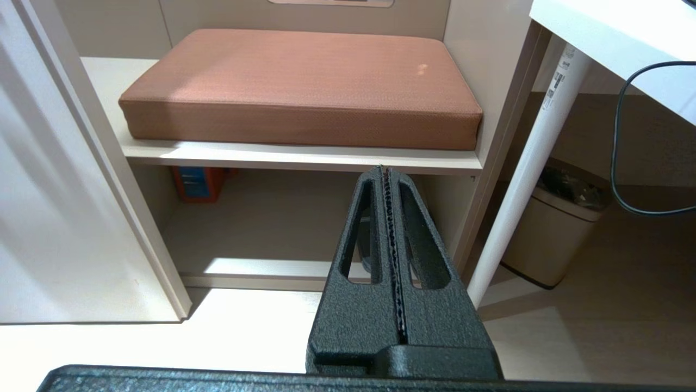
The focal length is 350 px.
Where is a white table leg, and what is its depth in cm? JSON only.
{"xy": [529, 169], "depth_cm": 57.4}
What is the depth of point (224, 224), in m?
1.046
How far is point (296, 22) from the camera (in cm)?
98.6
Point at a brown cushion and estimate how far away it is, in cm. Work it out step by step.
Location: (304, 82)
Edge pixels: (135, 82), (472, 94)
Size in pixels = √((472 - 135)² + (94 - 82)²) = 337 px
Actual size ≈ 68.1 cm
Depth = focal length × actual size / size in pixels = 350 × 68.1 / 337 = 70.7 cm
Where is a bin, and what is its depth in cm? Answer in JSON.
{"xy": [550, 229], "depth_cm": 88.0}
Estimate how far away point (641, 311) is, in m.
0.947
